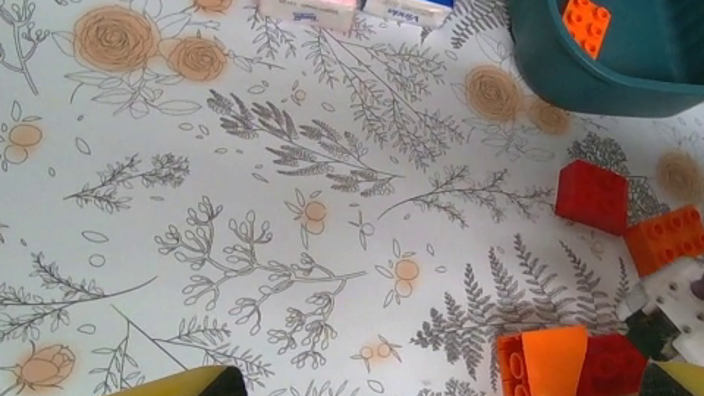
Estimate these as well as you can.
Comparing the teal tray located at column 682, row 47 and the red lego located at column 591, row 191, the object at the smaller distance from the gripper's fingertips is the red lego.
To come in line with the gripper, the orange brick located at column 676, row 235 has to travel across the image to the left.
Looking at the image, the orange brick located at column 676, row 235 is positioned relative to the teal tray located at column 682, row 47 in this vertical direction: down.
